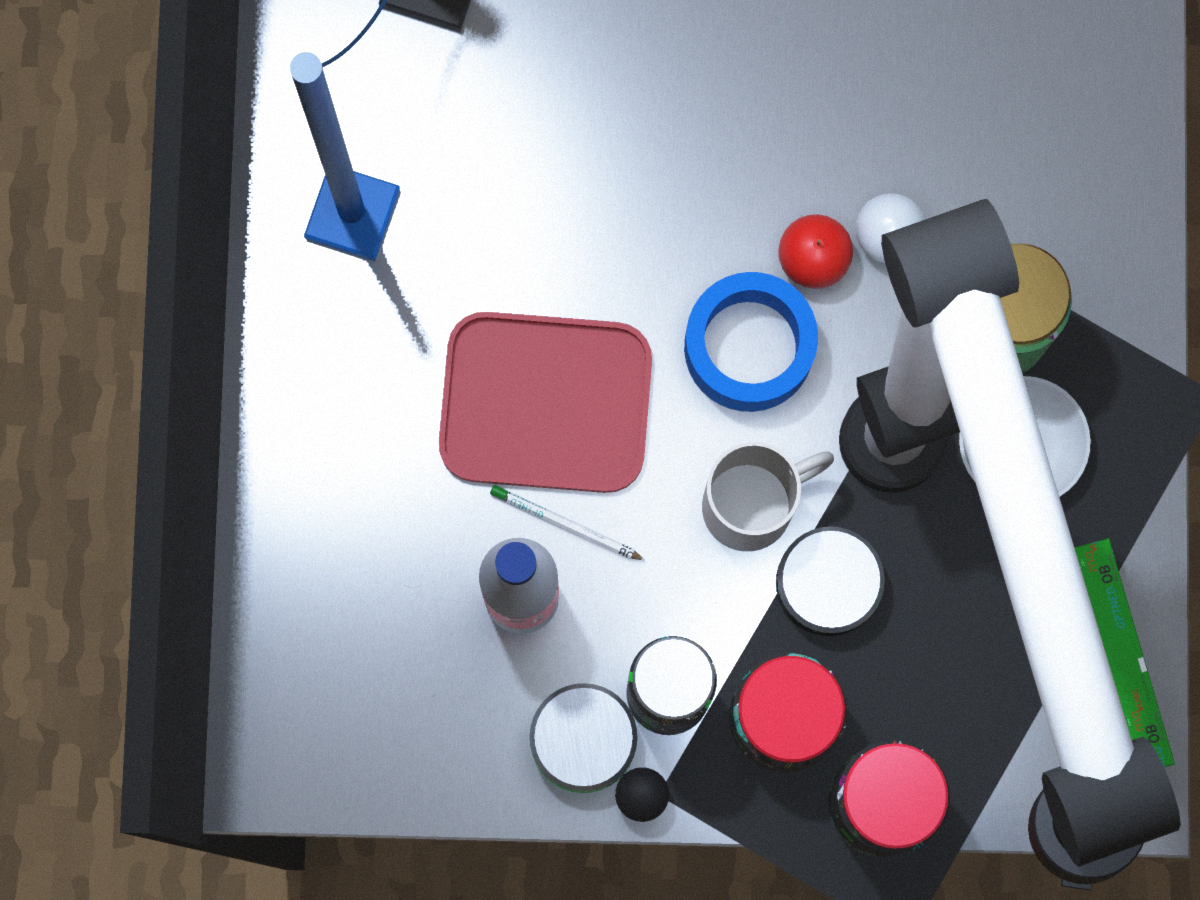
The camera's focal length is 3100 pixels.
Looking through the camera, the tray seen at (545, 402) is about 8.2ft away.
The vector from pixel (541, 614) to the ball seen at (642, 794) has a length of 0.5ft.
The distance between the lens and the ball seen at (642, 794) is 7.9ft.
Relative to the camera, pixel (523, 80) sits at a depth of 8.4ft.
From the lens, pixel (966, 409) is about 6.5ft away.
